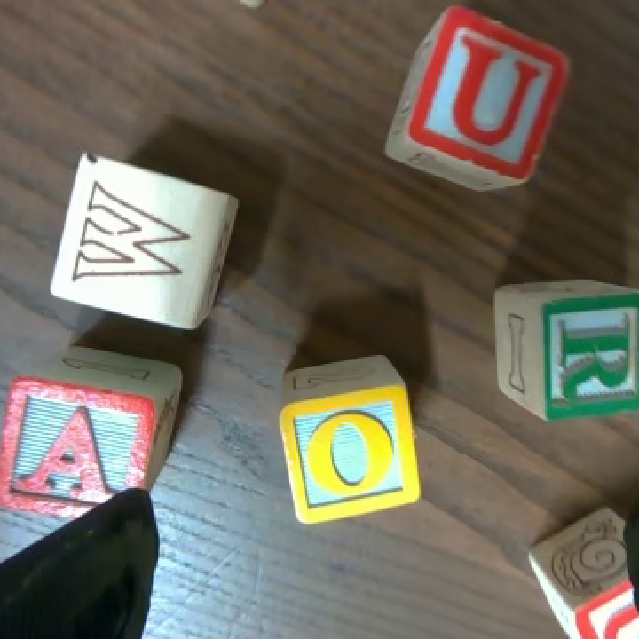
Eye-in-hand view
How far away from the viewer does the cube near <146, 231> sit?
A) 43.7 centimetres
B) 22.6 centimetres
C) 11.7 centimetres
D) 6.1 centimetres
C
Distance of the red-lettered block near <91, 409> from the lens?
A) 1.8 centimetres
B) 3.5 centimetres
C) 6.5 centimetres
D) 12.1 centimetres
D
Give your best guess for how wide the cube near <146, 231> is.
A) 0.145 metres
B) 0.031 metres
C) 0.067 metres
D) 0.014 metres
B
